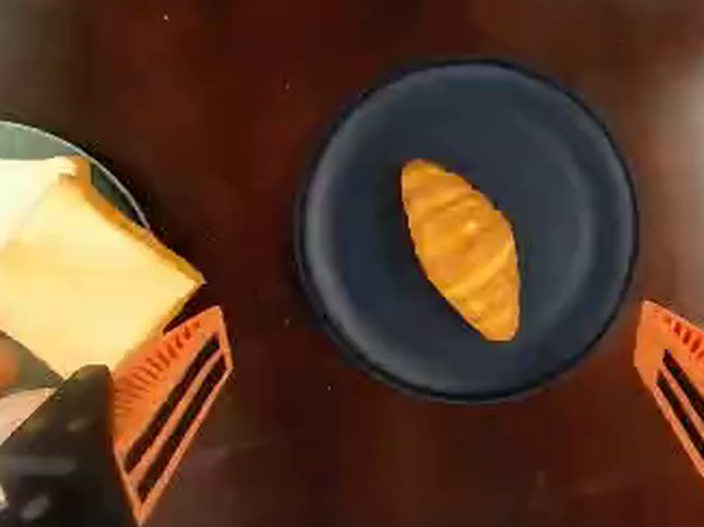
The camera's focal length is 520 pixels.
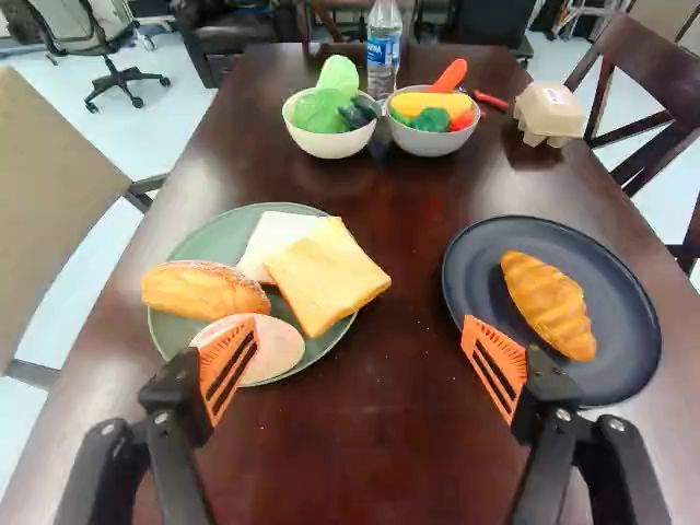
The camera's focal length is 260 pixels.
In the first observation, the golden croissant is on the right.
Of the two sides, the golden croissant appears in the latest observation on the right.
